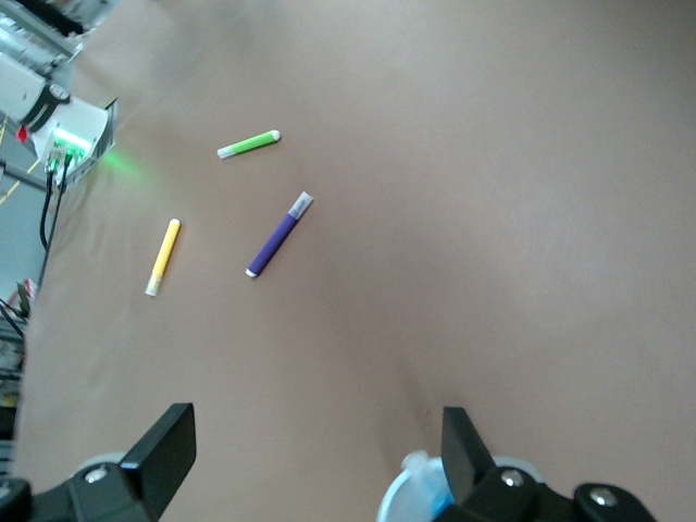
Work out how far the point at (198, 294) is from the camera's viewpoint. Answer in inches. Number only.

24.2

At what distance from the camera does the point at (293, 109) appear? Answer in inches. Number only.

25.5

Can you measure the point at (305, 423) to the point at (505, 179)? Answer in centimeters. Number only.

32.0

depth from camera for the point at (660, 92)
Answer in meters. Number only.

0.360

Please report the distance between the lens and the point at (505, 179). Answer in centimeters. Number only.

41.1

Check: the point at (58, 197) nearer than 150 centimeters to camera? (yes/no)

yes

